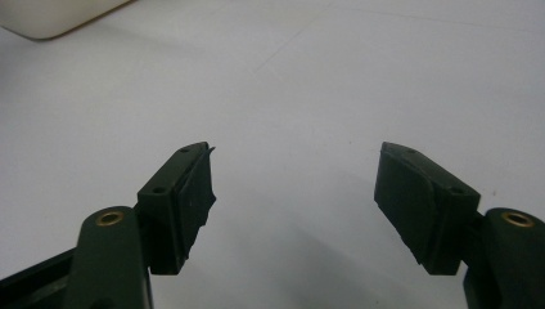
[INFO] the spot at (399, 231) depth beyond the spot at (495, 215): 2.1 centimeters
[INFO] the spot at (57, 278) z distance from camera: 6.1 centimeters
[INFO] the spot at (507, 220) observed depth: 6.4 centimeters
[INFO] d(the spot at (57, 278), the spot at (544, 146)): 21.4 centimeters
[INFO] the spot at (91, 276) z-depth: 5.0 centimeters
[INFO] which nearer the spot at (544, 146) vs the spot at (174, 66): The spot at (544, 146)
